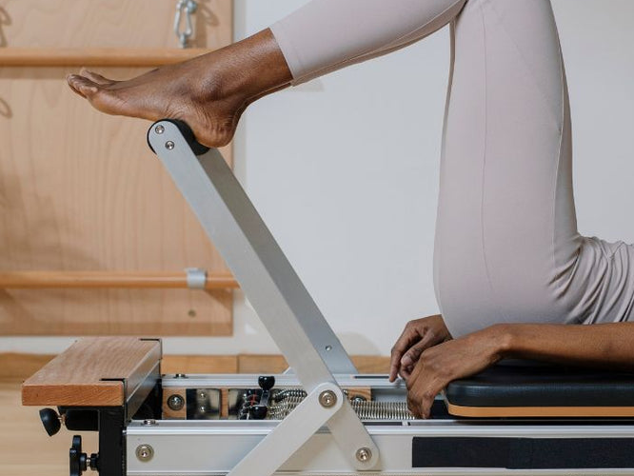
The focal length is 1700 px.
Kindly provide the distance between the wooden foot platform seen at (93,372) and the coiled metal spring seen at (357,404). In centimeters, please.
Around 45.5 cm.
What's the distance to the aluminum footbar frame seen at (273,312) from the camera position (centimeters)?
Around 225.9 cm.
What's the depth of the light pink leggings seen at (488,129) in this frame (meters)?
Around 2.292 m.
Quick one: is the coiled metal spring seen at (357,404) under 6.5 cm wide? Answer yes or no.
Yes.
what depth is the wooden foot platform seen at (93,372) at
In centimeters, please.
Around 234.4 cm.
